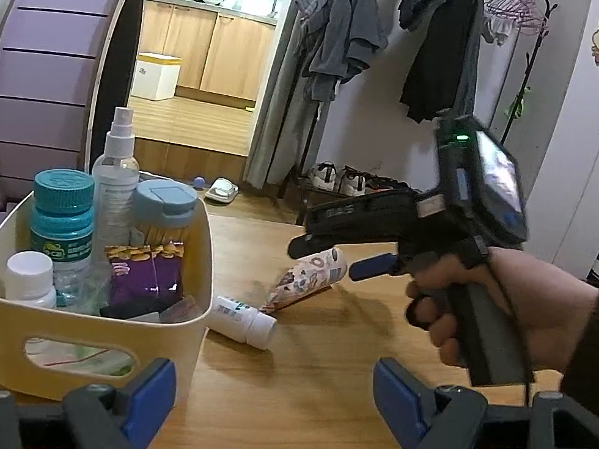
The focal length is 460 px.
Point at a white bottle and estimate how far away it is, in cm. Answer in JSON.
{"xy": [235, 319], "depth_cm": 32.1}
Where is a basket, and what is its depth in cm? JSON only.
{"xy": [7, 322], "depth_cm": 19.7}
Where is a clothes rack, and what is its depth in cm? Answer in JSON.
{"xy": [516, 104], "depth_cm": 200.1}
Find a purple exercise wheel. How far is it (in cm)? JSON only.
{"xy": [61, 68], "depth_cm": 88.8}
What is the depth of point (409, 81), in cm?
201.5
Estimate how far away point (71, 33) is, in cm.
88.1
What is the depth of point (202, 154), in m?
2.16
